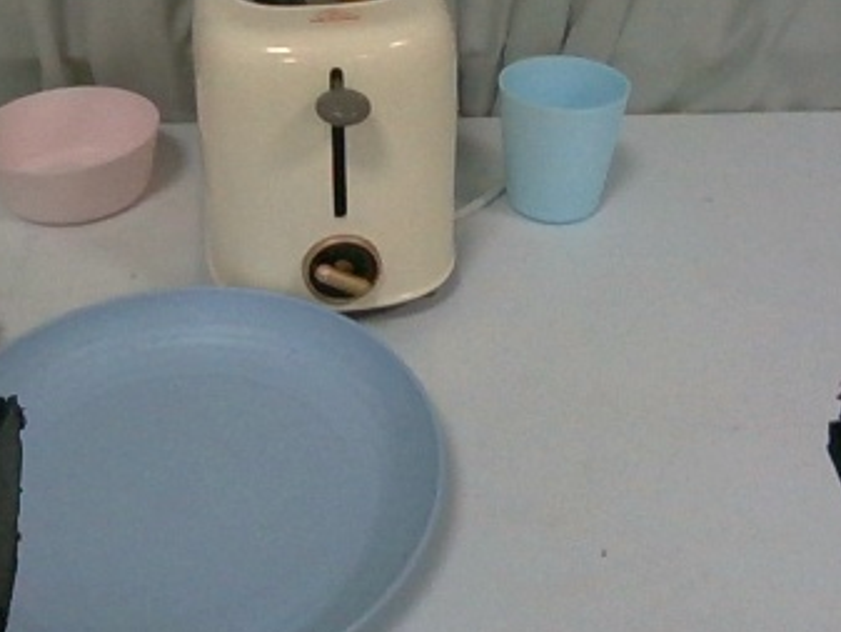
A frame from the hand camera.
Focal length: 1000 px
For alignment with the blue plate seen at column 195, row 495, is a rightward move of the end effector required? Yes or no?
No

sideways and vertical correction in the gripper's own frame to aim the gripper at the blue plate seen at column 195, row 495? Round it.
Move 6 centimeters to the left and 26 centimeters down.

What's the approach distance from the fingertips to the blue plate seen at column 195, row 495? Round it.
Looks like 22 centimeters.

